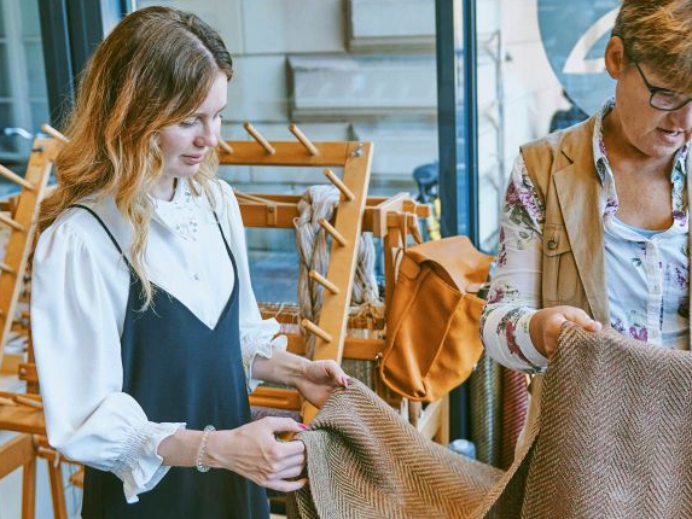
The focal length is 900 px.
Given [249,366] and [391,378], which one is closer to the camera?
[249,366]

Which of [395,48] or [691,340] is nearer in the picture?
[691,340]

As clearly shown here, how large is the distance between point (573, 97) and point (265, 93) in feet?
3.54

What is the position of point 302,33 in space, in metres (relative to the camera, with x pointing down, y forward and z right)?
(-0.77, 3.09, -0.15)

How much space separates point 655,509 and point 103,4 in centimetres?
254

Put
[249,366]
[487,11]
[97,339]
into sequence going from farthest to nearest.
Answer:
1. [487,11]
2. [249,366]
3. [97,339]

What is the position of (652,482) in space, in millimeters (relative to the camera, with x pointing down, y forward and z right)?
(305, 1211, 419)

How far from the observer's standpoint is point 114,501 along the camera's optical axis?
152 centimetres

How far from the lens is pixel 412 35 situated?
2852 millimetres

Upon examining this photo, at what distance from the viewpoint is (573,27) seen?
8.43 feet

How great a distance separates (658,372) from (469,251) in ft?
3.87

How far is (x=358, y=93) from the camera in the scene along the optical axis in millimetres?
3026

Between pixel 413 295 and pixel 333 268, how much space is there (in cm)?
23

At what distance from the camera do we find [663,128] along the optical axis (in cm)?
133

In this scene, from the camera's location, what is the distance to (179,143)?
4.60 feet

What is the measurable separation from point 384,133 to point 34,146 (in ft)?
3.54

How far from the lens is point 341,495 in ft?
4.51

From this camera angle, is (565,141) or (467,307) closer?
(565,141)

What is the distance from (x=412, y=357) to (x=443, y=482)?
737mm

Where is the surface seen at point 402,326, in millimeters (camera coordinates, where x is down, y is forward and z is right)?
(163, 2196, 139)

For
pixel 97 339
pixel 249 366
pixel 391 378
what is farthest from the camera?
pixel 391 378

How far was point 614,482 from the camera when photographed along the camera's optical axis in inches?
47.2

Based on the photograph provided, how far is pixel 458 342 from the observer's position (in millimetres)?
2190
